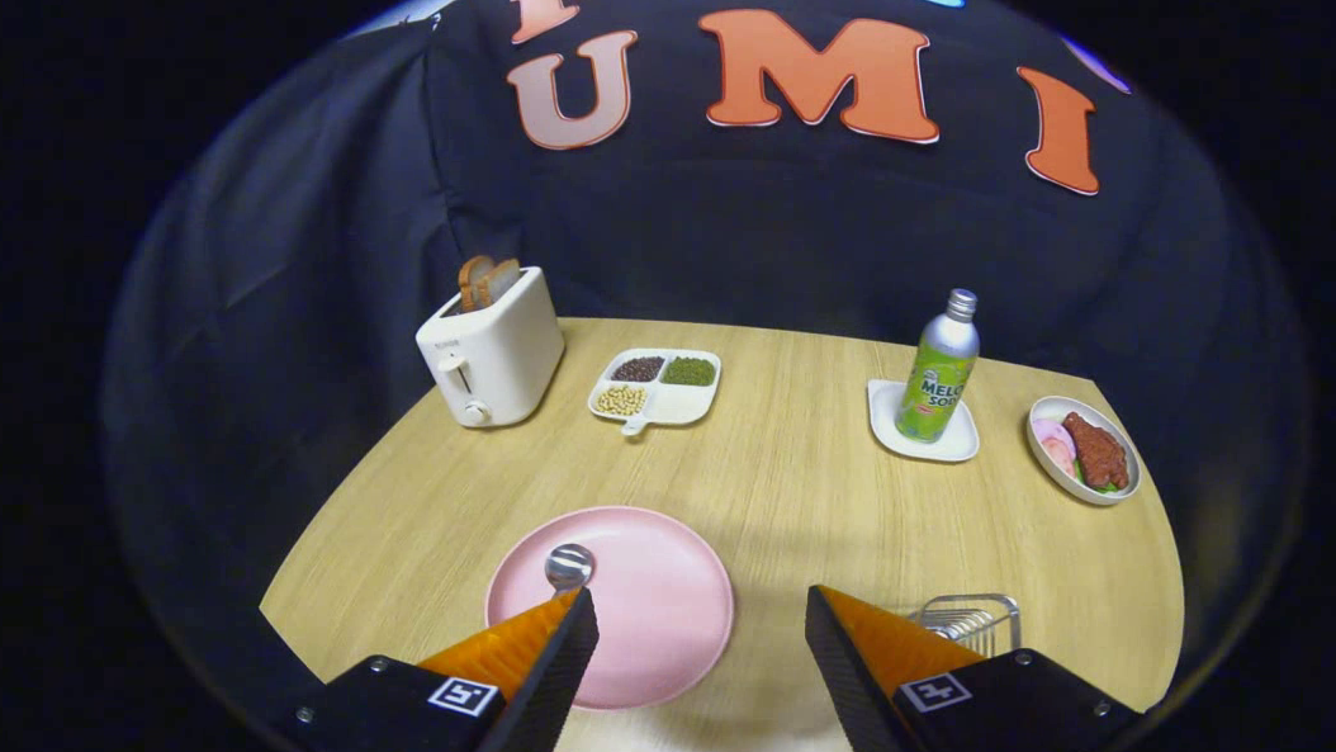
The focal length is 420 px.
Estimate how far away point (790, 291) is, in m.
0.666
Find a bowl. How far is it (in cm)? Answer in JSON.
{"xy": [1041, 445], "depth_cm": 36.3}
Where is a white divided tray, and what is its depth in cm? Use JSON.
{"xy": [686, 403], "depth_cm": 49.2}
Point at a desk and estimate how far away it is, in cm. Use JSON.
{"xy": [794, 490], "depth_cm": 39.6}
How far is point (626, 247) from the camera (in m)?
0.691
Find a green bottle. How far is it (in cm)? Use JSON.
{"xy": [939, 369], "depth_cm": 35.3}
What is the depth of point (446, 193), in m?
0.655
